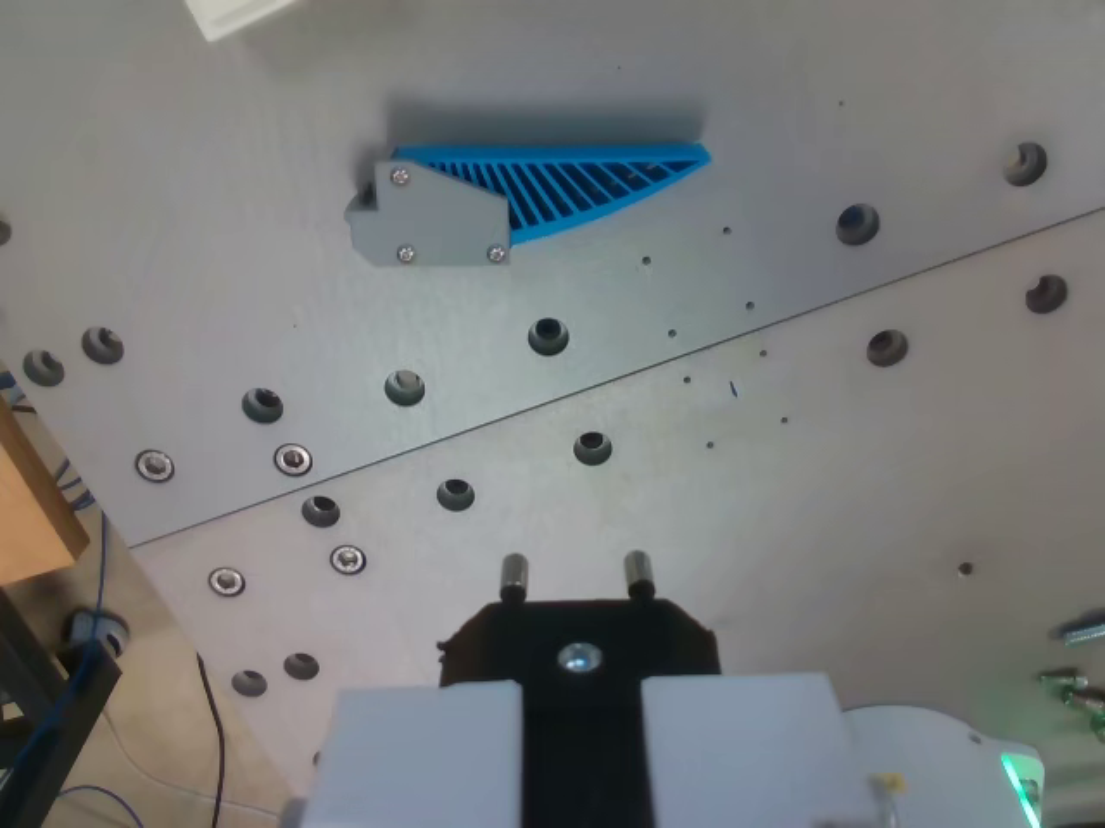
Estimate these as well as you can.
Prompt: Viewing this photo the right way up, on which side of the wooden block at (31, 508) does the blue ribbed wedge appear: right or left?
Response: Right

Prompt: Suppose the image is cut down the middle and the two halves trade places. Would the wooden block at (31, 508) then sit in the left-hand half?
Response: No

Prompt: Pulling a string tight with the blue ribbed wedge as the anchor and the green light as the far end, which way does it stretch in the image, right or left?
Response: Right

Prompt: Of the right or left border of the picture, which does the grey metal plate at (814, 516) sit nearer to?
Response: Right

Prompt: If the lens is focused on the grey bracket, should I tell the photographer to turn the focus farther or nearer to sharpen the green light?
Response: Farther

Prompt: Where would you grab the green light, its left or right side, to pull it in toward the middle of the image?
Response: Left

